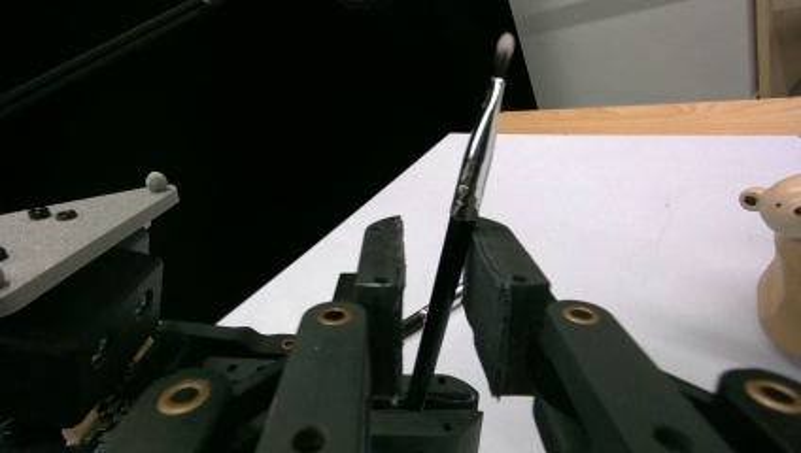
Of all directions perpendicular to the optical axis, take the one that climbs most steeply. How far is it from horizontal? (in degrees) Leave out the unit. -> 61
